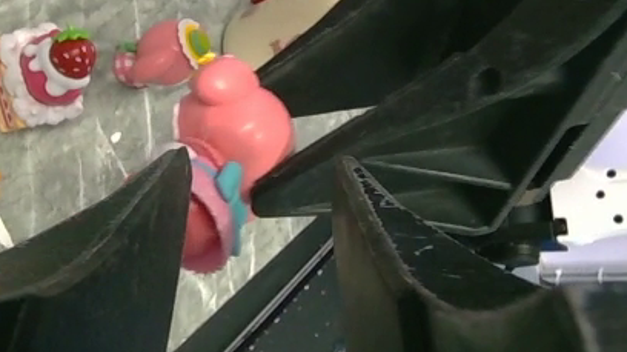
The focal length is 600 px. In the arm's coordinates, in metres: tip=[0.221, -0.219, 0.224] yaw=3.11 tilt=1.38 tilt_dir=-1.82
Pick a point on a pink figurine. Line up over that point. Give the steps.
Pink figurine: pixel (172, 49)
Where the gripper would land: (199, 178)
Offset right in the picture ≈ 0.085 m, after correcting for the viewing angle (in raw pixels, the point is left of the landing spot)
Offset up in the picture ≈ 0.117 m
Picture right, in the arm's axes = (cos(yaw), sin(yaw)) = (cos(3.11), sin(3.11)) = (-1.000, 0.032)
Picture up, in the arm's axes = (-sin(yaw), cos(yaw)) = (-0.032, -1.000)
Move = offset right × picture right + offset up × picture up = 0.085 × (-1.000, 0.032) + 0.117 × (-0.032, -1.000) = (-0.089, -0.114) m
Goal = tip + move = (0.221, -0.219) + (-0.089, -0.114) = (0.132, -0.333) m
Length of the move = √((-0.089)² + (-0.114)²) = 0.145 m
Lined up already (within 0.02 m)? 0.145 ≥ 0.02, so no
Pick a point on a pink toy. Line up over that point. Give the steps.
Pink toy: pixel (234, 128)
Where the gripper would land: (199, 178)
Offset right in the picture ≈ 0.009 m
Offset up in the picture ≈ 0.015 m
Picture right, in the arm's axes = (cos(yaw), sin(yaw)) = (cos(3.11), sin(3.11)) = (-1.000, 0.032)
Picture up, in the arm's axes = (-sin(yaw), cos(yaw)) = (-0.032, -1.000)
Move = offset right × picture right + offset up × picture up = 0.009 × (-1.000, 0.032) + 0.015 × (-0.032, -1.000) = (-0.009, -0.015) m
Goal = tip + move = (0.221, -0.219) + (-0.009, -0.015) = (0.212, -0.234) m
Length of the move = √((-0.009)² + (-0.015)²) = 0.017 m
Lined up already (within 0.02 m)? 0.017 < 0.02, so yes
